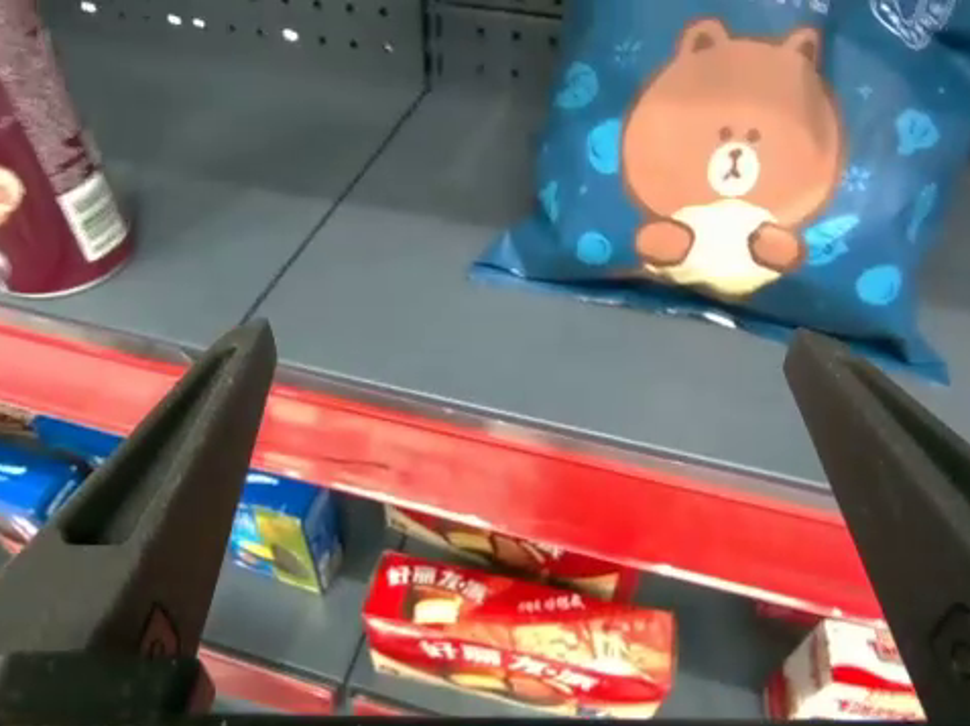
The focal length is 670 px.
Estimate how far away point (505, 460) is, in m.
0.270
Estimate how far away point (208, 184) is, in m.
0.380
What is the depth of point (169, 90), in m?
0.452
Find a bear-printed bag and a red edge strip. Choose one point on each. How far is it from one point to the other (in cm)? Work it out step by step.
Bear-printed bag: at (765, 123), depth ≈ 25.2 cm
Red edge strip: at (251, 682), depth ≈ 63.1 cm
Gap in the image plane ≈ 51.9 cm
Depth gap = 63.1 − 25.2 = 37.9 cm
Total distance = √(gap in the image plane² + depth gap²) = √(51.9² + 37.9²) = 64.3 cm
